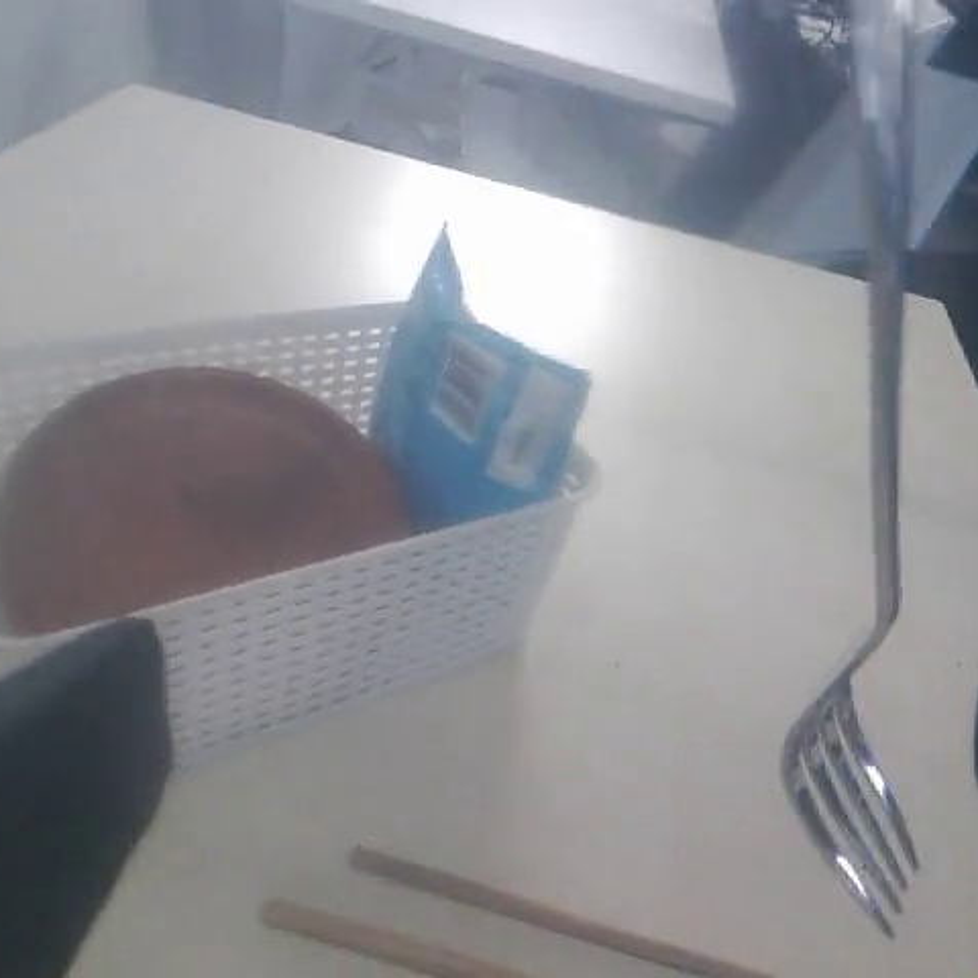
Carrying the white lattice basket at pixel (274, 650) to the wooden chopstick at pixel (463, 891) means a horizontal move to the right in the frame.
Along the image's vertical axis, the white lattice basket at pixel (274, 650) is displaced from the wooden chopstick at pixel (463, 891) in this direction: up.
